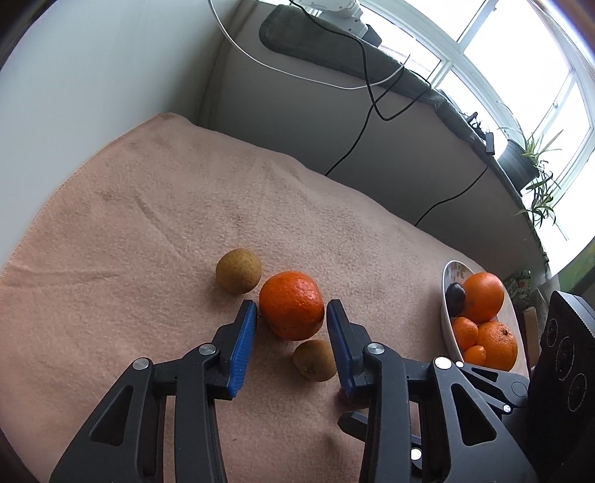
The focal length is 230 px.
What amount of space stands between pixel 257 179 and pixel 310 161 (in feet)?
0.699

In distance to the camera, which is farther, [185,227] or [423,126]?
[423,126]

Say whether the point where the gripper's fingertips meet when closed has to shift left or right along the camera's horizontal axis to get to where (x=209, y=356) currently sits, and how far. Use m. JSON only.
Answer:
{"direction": "left", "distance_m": 0.031}

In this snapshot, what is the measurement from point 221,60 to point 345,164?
289 millimetres

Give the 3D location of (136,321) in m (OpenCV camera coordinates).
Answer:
(-0.085, 0.041, 0.098)

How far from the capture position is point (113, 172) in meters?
0.138

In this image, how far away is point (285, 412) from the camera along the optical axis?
0.338ft

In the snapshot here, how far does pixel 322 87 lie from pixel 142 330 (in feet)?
1.246

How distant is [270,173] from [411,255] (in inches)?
7.49

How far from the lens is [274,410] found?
102 millimetres

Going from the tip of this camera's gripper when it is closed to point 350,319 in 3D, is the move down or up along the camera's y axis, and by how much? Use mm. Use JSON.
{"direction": "down", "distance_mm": 20}

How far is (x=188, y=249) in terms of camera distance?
0.457 ft

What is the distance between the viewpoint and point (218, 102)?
328 mm

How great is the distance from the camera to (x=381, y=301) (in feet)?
0.615

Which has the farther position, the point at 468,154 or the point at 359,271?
the point at 468,154

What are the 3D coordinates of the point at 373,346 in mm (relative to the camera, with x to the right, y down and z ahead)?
(31, 39, 79)

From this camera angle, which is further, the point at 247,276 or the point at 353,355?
the point at 247,276

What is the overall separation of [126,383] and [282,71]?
1.309 ft

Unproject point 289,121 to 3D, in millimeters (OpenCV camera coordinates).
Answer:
(-6, -211, 344)

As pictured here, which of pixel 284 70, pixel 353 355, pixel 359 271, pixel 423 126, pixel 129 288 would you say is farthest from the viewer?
pixel 423 126

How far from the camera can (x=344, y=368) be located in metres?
0.075

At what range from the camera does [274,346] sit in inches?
4.98

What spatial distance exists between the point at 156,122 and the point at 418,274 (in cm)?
35.1

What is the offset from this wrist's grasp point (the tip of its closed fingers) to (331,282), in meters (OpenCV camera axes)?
(0.031, -0.007, 0.045)

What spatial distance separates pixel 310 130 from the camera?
1.153ft

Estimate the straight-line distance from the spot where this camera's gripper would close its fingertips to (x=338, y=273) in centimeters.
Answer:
6.8

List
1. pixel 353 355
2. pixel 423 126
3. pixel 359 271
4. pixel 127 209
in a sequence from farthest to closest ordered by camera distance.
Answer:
pixel 423 126
pixel 359 271
pixel 127 209
pixel 353 355
